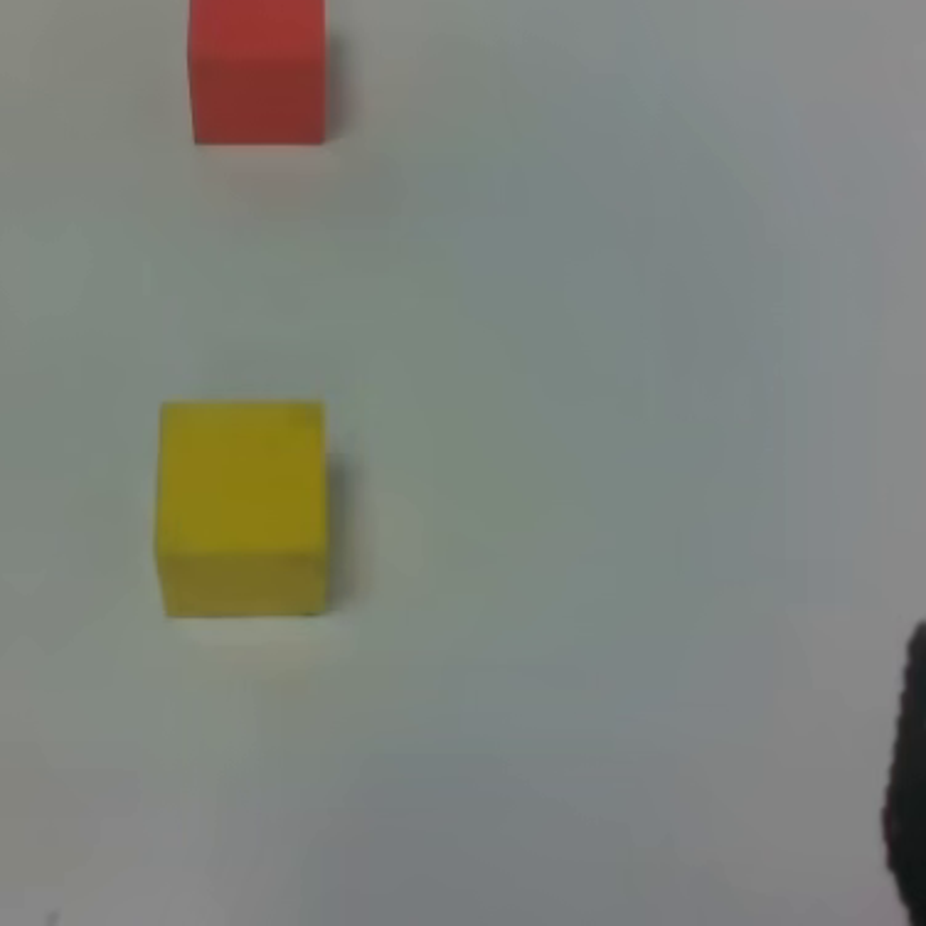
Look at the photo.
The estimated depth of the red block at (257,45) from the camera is 431 millimeters.
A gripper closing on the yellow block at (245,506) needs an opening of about 40 millimeters.
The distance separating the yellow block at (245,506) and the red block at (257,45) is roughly 147 millimeters.
